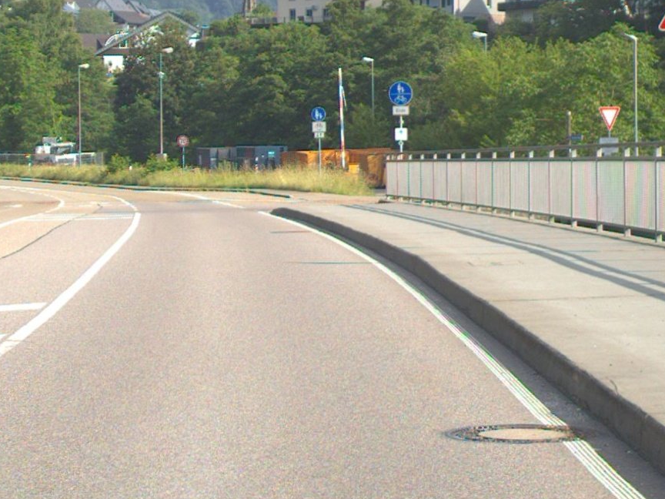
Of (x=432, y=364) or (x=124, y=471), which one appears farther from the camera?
(x=432, y=364)

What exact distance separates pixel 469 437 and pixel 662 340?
383cm

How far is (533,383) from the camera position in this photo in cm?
1626

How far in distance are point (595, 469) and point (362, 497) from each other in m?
1.48

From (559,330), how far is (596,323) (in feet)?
2.68

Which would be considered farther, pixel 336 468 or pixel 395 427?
pixel 395 427

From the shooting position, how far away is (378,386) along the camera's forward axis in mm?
16196

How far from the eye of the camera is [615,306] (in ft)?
66.3

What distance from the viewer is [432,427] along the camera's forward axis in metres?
13.8

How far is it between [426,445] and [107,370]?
447cm

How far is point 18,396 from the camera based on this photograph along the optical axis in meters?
15.3

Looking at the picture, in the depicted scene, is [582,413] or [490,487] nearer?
[490,487]

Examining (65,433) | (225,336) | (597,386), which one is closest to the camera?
(65,433)

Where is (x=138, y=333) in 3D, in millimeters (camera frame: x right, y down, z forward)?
(-1489, 637, 20294)

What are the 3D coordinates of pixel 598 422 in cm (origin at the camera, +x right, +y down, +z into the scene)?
(142, 92, 1421)

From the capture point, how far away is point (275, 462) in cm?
1234

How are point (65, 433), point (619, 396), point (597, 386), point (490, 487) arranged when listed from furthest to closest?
point (597, 386)
point (619, 396)
point (65, 433)
point (490, 487)

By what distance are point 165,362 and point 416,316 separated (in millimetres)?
4982

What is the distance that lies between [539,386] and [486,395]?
622 millimetres

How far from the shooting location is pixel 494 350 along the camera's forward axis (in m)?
18.8

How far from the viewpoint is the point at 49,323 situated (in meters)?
20.9

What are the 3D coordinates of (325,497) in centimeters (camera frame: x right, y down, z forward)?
(-3, 105, 1129)

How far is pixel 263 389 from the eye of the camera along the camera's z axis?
16.0 meters
